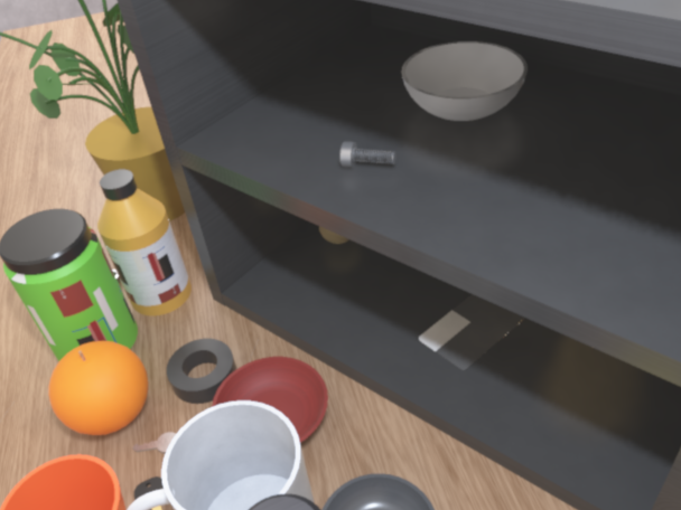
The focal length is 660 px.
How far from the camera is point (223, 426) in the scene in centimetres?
47.0

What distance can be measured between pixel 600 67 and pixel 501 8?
313 mm

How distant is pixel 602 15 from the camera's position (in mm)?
267

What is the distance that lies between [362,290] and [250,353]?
0.124 m

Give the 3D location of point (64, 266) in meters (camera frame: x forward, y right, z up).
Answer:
(0.544, -0.227, -0.010)

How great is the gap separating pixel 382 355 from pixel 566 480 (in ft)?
0.595

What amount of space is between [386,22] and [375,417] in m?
0.394

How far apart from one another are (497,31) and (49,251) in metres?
0.433

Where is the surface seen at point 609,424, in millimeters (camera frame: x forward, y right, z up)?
(509, 209, -132)

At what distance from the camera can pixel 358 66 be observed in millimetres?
624

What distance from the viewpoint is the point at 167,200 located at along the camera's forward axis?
76.4 cm

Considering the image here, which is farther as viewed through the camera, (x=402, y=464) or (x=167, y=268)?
(x=167, y=268)

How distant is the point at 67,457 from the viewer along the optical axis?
462 millimetres

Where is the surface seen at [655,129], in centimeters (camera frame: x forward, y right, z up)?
(50.1, 23.7, 9.5)

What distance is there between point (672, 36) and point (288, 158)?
0.313m

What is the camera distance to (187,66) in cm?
52.6

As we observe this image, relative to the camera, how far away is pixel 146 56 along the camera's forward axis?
1.628ft

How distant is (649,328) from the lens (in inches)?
14.13

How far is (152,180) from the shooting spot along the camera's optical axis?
0.735 metres
